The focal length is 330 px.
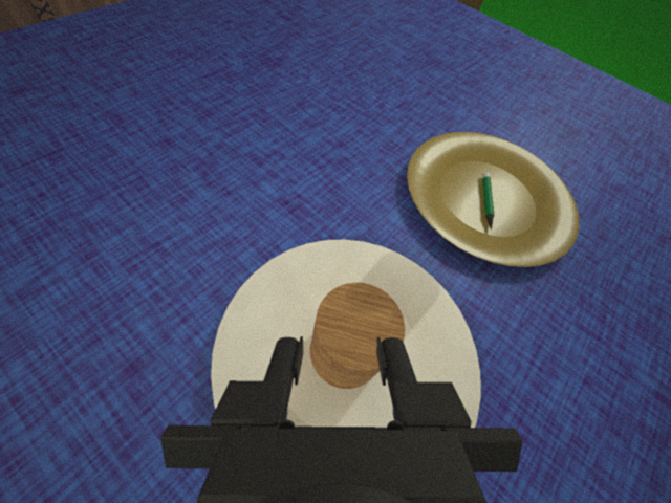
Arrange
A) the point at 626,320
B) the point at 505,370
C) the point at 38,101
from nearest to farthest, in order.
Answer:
the point at 505,370 < the point at 626,320 < the point at 38,101

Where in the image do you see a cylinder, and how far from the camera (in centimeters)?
(352,333), 22.4 centimeters

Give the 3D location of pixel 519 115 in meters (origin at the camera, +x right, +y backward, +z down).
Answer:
(0.286, -0.515, -0.211)

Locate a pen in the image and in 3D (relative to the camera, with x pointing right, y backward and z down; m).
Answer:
(488, 198), at (0.181, -0.393, -0.063)

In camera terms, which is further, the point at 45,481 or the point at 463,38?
the point at 463,38

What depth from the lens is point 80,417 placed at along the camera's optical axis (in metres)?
0.243

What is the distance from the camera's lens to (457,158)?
17.12 inches

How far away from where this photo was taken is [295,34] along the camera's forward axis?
22.14 inches

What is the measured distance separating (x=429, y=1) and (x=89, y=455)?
2.929 ft

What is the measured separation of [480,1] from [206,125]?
138.0 cm

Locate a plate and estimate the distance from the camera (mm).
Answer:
[517, 192], 418 mm

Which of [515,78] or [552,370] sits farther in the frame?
[515,78]

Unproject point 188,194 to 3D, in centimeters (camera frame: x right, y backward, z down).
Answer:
(-16.0, -36.1, -6.2)

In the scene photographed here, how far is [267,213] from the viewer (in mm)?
360

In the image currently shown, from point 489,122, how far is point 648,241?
0.835 ft

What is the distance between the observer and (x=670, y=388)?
1.018ft

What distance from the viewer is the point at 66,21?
50.2 cm

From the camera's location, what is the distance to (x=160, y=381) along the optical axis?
26.2cm

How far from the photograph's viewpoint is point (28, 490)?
0.219 metres

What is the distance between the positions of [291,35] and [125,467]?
2.022ft
